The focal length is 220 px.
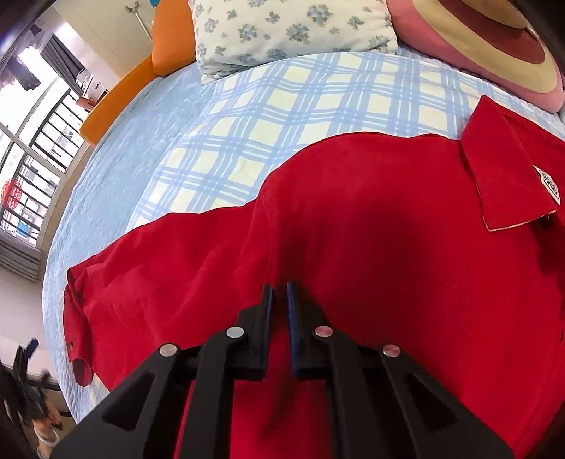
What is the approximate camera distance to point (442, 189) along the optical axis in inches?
4.06

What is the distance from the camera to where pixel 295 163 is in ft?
0.464

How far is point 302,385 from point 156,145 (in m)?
0.392

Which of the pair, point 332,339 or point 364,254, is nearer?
point 332,339

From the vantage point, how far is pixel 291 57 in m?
0.261

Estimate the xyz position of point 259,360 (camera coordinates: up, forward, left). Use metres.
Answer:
(-0.044, 0.066, 0.008)

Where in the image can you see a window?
(31,169)

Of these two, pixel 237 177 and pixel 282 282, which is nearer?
pixel 282 282

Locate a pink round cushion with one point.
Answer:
(494, 46)

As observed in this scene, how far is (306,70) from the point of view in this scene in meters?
0.225

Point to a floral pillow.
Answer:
(290, 31)

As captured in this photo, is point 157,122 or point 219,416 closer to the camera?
point 219,416

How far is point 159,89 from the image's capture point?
532 millimetres

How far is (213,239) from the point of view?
0.532 feet

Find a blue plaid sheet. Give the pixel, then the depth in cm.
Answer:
(282, 123), 20.2 cm

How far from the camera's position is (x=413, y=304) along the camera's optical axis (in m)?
0.091

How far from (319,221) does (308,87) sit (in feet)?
0.620

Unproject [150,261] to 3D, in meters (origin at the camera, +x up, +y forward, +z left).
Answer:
(-0.025, 0.176, 0.122)

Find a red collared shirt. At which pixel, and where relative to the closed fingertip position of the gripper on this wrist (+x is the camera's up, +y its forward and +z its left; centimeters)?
(388, 247), offset (2.9, -2.6, -5.4)

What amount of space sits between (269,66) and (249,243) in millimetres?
261

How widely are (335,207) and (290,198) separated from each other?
0.095 ft

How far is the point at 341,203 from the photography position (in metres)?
0.118
